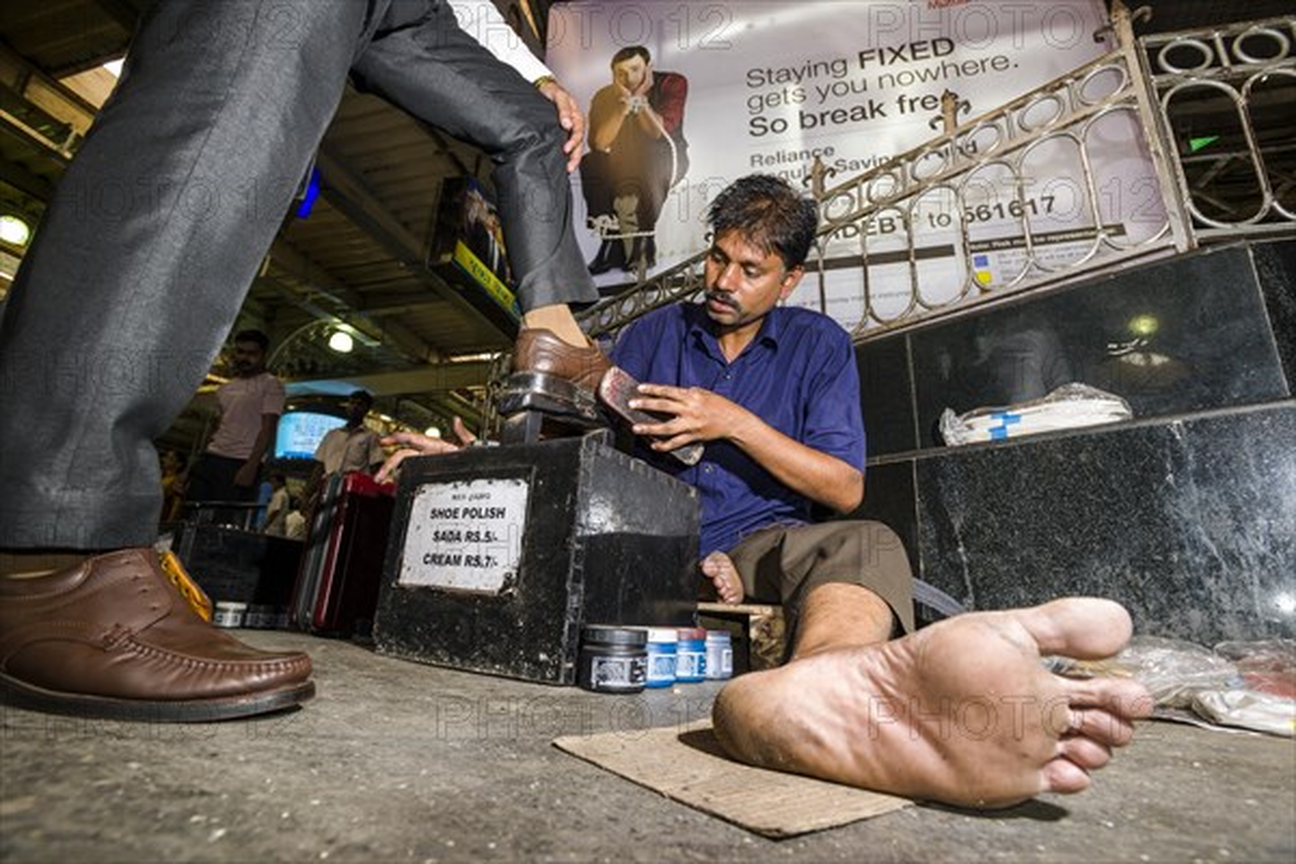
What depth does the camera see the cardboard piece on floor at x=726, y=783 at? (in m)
0.575 m

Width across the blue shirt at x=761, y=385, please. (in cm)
44.0 cm

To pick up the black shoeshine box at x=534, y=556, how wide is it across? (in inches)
12.4 in

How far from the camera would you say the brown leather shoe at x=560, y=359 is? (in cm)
99.1 cm

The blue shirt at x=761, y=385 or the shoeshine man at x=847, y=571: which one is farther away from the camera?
the blue shirt

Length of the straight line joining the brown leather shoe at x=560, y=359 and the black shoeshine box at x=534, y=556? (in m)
0.262 m

